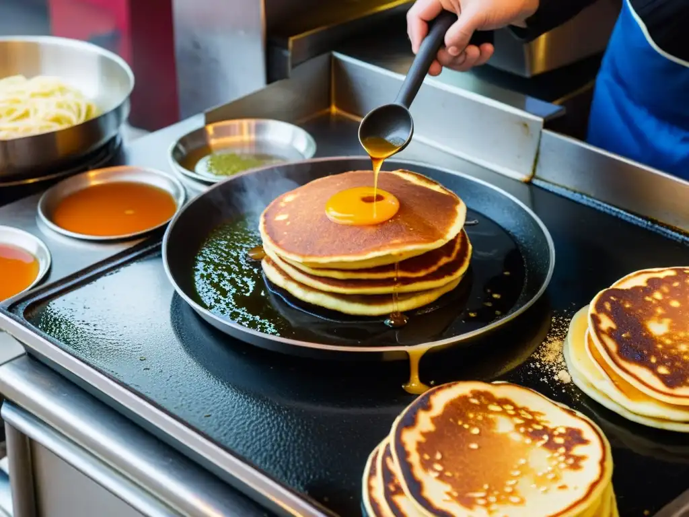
What distance is the black frying pan from the camera at (centimetres)? Reply in plain English.
Answer: Looks like 85.8 cm.
What distance is the pancake with syrup at (363, 242) from the camera at (centimetres)? Reply in plain English.
Answer: Looks like 86.9 cm.
What distance is the metal ladle from the camera at (centimetres)? Reply in plain English.
Answer: Looks like 91.1 cm.
What distance is the small metal dish at (107, 178) from the camera at (centimetres)? Reply in plain English.
Answer: Looks like 105.8 cm.
Decide: the black frying pan or the small metal dish at (107, 178), larger in actual size. Reply in plain English.
Answer: The black frying pan wins.
how far is it the metal ladle at (399, 111) to the black frying pan at (336, 334)
(in centimetres) Reply in plain English.
Answer: 18.1 cm or so.
